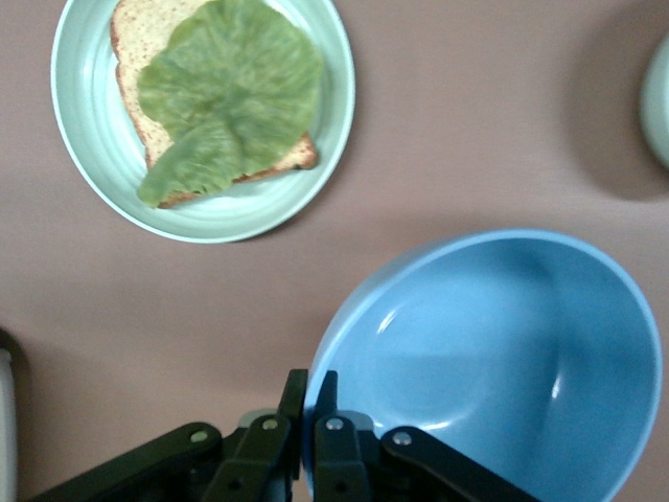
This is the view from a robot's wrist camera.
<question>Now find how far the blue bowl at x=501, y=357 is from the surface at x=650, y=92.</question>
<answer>About 18.8 centimetres.</answer>
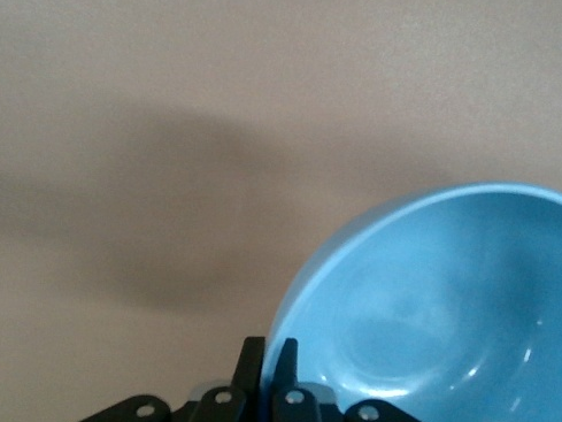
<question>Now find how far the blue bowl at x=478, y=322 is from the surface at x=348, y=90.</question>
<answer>About 16.5 centimetres.</answer>
